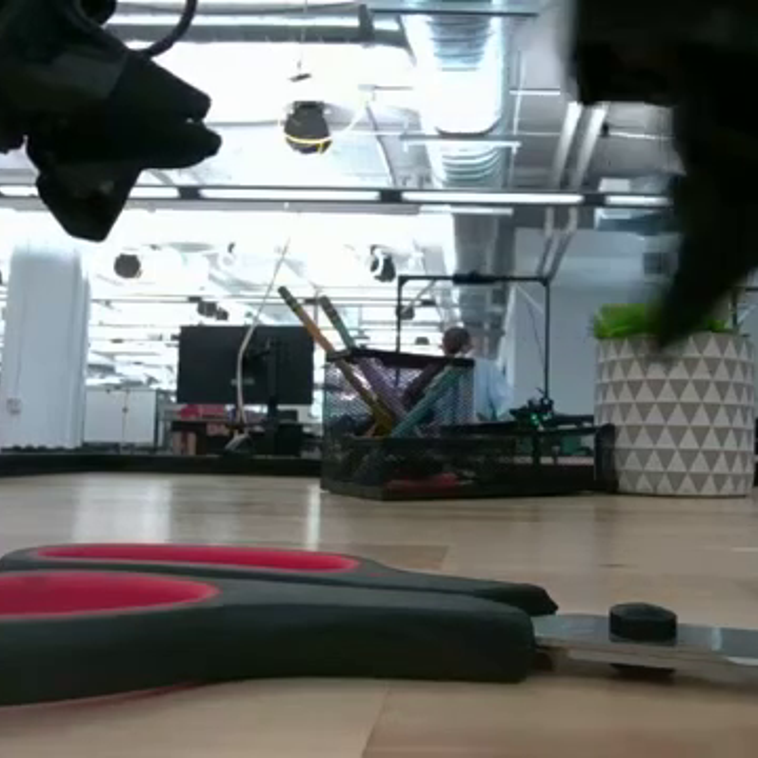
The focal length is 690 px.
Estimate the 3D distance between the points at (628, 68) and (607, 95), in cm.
1.9
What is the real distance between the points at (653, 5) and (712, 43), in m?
0.025
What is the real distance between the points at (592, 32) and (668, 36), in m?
0.026
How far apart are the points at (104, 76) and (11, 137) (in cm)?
7.4
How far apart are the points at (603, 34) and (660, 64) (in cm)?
2.7
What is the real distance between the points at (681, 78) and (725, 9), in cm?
4.1
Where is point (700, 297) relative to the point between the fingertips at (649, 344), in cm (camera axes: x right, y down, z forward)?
1.2, -1.4, -1.8
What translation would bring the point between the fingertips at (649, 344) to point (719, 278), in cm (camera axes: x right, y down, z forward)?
1.7, -2.0, -2.1
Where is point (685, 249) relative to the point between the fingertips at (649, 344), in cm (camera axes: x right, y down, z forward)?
0.7, -3.0, -1.9
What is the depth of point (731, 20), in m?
0.221
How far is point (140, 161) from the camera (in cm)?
32.6
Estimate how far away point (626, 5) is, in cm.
23.4
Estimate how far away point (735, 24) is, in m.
0.221
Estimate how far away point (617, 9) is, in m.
0.235
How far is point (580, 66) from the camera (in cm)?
26.4
